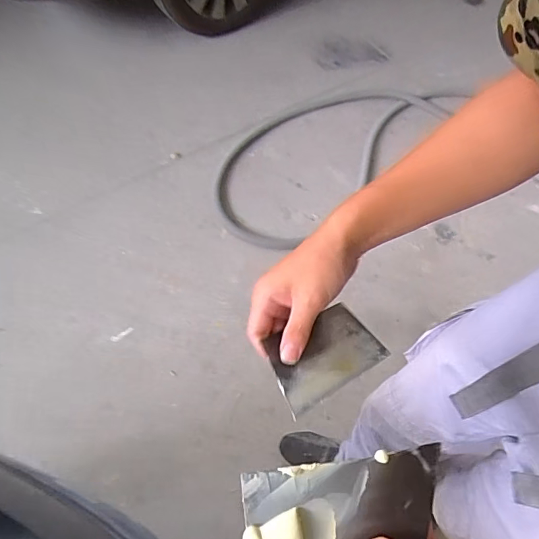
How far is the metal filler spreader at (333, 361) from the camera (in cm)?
41.0
